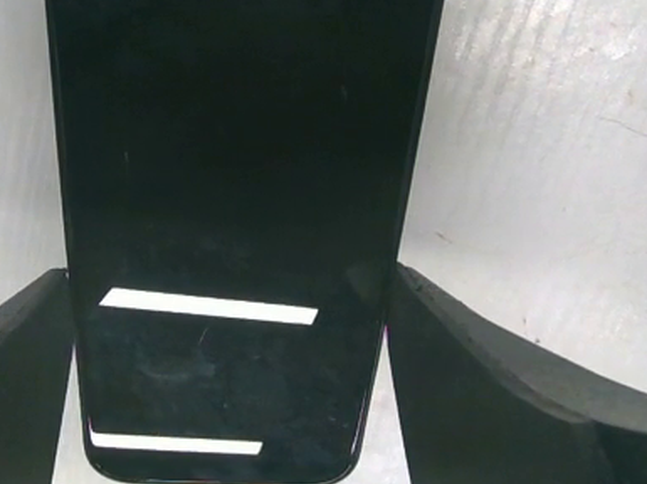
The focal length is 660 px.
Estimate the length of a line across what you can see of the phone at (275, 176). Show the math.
Physical size ≈ 7.3 cm
Edges: (60, 170), (409, 181)
Size in pixels = √((409 − 60)² + (181 − 170)²) = 349 px
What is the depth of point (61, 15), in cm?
12.4
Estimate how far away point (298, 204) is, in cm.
13.8
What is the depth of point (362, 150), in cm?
13.2
